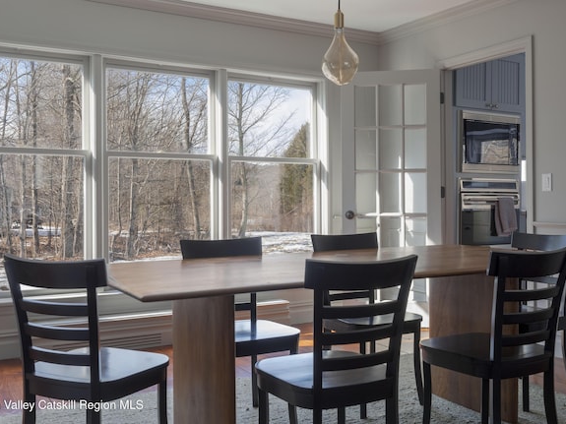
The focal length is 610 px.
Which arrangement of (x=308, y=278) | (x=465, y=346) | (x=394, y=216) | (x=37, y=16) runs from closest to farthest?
(x=308, y=278), (x=465, y=346), (x=37, y=16), (x=394, y=216)

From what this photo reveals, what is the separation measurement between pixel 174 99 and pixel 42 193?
117 centimetres

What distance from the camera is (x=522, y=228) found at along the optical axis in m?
6.05

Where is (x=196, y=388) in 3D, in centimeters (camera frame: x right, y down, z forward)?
(-29, 59, 205)

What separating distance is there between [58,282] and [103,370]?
37cm

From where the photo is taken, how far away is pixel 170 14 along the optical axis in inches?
171

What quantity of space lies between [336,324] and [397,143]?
2.28 metres

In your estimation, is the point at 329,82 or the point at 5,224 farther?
the point at 329,82

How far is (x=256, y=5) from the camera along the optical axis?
4.40 meters

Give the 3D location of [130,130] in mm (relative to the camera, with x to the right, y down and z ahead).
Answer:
(-1097, -587, 4351)

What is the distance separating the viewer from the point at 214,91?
4649 millimetres

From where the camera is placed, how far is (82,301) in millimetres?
4054

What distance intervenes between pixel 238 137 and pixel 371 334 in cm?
312

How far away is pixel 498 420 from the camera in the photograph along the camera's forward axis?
2.13 meters

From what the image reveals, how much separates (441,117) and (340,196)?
1.03 meters

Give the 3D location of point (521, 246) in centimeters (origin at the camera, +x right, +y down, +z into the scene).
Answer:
(127, 18, 327)

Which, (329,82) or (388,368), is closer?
(388,368)

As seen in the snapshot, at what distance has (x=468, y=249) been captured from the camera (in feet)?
10.6

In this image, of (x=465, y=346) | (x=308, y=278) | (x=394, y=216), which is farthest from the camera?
(x=394, y=216)

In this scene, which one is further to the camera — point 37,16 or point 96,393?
point 37,16

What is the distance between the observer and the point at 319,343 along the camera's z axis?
1.81 m

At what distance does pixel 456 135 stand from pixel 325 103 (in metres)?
1.13

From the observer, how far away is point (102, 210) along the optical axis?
13.7 feet
